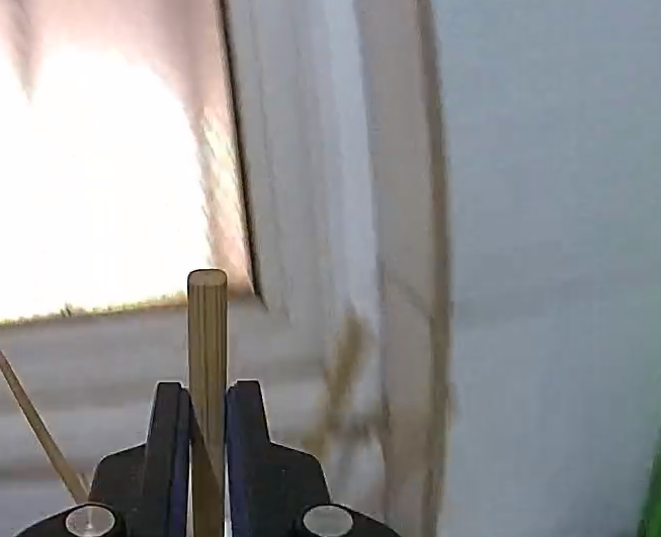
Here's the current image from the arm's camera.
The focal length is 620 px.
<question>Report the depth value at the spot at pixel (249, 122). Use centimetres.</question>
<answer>About 41.9 centimetres.</answer>
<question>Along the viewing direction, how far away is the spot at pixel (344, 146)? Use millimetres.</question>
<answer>Around 373 millimetres.</answer>
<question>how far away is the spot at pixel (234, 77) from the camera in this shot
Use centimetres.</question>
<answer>Its depth is about 41.7 centimetres.</answer>
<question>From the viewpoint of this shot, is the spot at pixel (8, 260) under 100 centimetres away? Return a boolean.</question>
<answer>true</answer>
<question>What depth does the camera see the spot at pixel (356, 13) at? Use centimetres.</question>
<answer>The spot at pixel (356, 13) sits about 34.7 centimetres away.</answer>
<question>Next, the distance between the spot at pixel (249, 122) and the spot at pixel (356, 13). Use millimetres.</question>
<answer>It comes to 114 millimetres.</answer>
